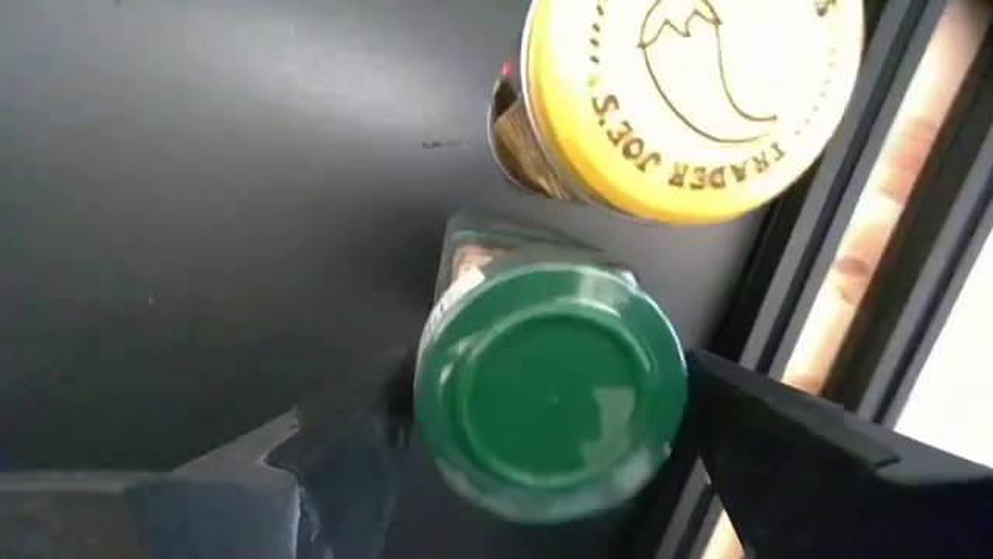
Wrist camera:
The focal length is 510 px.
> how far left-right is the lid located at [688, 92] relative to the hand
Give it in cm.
right by 1.7 centimeters
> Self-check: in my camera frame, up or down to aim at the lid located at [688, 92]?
up
